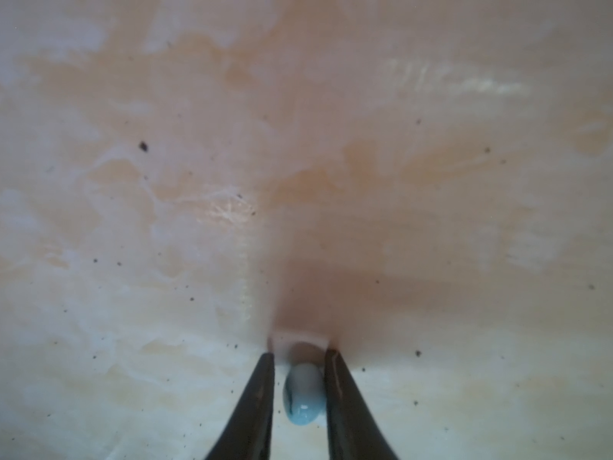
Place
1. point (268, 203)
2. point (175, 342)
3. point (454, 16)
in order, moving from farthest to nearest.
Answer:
1. point (175, 342)
2. point (268, 203)
3. point (454, 16)

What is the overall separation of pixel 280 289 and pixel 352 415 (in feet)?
0.121

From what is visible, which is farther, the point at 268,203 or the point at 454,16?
the point at 268,203

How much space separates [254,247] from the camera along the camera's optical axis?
3.00 inches

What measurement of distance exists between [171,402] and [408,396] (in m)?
0.109

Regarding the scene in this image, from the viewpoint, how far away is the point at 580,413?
0.332ft

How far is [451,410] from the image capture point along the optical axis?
107 millimetres

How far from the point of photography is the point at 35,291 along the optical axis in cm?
9.4

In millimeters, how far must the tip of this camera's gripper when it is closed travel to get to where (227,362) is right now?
30

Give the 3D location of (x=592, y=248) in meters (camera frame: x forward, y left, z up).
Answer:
(0.069, -0.073, -0.004)

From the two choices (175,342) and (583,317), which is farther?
(175,342)

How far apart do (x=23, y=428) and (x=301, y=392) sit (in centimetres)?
19.3

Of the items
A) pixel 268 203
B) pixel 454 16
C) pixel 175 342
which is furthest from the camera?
pixel 175 342

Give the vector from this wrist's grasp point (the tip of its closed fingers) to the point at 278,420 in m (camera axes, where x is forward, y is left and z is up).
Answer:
(0.026, 0.010, -0.036)

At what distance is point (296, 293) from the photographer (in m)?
0.084

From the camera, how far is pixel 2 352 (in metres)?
0.116

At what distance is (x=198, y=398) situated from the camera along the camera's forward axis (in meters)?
0.120

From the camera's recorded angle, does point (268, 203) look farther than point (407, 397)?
No

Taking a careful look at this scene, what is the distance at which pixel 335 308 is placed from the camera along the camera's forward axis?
0.086 meters

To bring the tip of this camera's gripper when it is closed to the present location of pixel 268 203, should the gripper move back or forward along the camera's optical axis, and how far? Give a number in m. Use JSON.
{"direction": "back", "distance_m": 0.028}

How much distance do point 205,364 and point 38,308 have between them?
69 millimetres

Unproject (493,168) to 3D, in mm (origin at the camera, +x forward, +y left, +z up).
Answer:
(60, -43, 13)

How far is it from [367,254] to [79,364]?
0.452 ft

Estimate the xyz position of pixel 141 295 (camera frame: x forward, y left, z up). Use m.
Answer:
(0.090, 0.059, -0.022)

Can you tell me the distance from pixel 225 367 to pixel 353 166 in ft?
0.301

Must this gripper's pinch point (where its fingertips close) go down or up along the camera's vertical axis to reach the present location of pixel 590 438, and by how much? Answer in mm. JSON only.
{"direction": "down", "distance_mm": 29}

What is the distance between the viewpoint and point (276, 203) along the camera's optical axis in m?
0.069
